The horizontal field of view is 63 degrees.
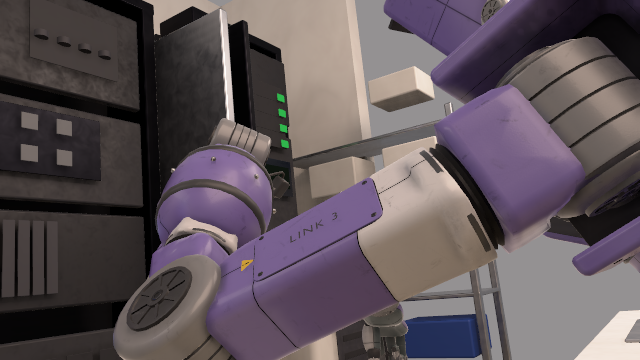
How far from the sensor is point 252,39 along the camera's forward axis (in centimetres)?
301.7

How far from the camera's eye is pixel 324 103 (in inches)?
140.15

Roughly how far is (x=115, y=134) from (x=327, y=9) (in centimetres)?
193.9

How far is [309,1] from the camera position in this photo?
372.4 cm

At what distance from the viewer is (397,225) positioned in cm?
32.9

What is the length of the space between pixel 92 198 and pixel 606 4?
204.7cm

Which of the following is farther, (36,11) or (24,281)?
(36,11)

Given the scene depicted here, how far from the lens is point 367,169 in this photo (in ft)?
10.184

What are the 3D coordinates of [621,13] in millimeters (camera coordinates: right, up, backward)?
(220, 121, -382)

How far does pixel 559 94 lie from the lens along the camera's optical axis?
319 millimetres

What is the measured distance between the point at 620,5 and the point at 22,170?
1955 millimetres

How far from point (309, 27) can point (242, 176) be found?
334.9 cm

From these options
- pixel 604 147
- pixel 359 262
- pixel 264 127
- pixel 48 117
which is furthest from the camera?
pixel 264 127

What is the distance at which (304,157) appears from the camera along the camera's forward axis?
324.6 cm

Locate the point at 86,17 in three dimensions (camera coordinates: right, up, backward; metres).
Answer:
(-0.982, 0.683, -2.207)

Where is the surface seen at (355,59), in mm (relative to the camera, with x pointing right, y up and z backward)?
(236, 803, -3497)

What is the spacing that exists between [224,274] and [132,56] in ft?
7.354

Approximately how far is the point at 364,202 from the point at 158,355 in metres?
0.173

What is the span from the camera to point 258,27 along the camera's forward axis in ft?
13.062

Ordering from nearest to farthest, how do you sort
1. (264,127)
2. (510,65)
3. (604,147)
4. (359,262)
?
(604,147)
(359,262)
(510,65)
(264,127)

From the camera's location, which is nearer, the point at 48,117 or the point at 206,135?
the point at 48,117

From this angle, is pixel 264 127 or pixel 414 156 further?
pixel 264 127

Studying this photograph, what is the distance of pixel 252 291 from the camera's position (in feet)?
1.157
